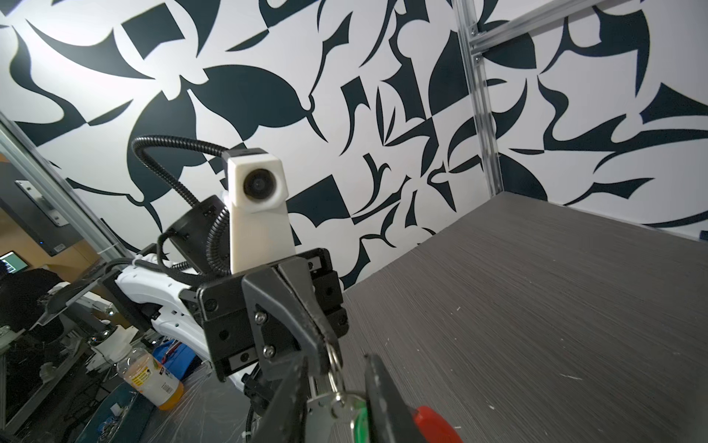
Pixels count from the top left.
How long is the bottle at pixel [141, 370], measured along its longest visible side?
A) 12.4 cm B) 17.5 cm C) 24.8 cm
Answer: B)
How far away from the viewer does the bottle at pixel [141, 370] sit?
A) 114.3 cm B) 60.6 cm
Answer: B)
